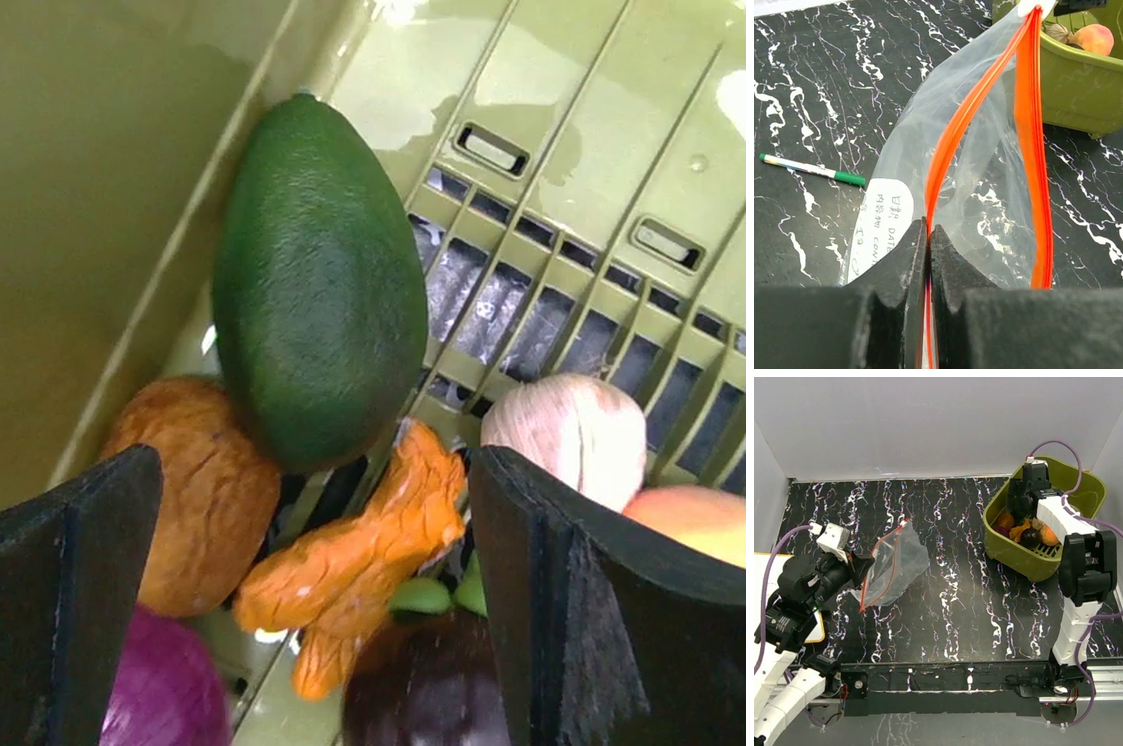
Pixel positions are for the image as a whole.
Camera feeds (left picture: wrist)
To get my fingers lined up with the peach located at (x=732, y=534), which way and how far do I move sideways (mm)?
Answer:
Looks like 108 millimetres to the right.
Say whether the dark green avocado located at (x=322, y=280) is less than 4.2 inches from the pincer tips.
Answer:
Yes
